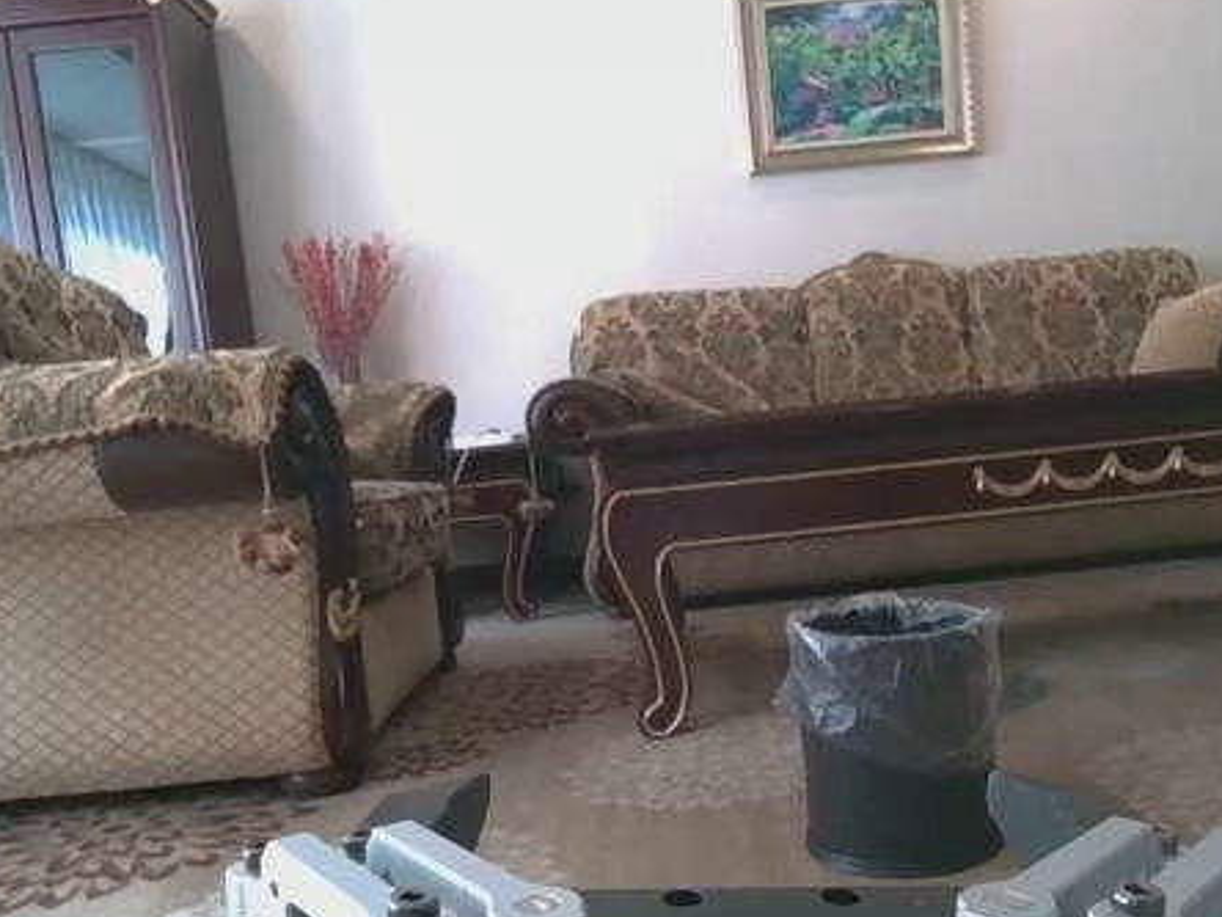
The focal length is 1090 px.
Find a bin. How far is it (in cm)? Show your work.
Location: (895, 728)
Endpoints: (799, 736), (998, 734)
Size in the image = √((998 − 799)² + (736 − 734)²) = 199 px
Physical size ≈ 21.2 cm
Distance = focal length × physical size / size in the image = 1090 × 21.2 / 199 = 116.1 cm
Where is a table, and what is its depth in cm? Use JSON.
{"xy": [1091, 455], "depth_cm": 174.5}
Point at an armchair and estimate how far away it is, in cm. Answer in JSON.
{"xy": [75, 563], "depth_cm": 152.1}
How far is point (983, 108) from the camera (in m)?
3.738
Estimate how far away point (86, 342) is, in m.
2.084
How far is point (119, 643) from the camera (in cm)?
155.5
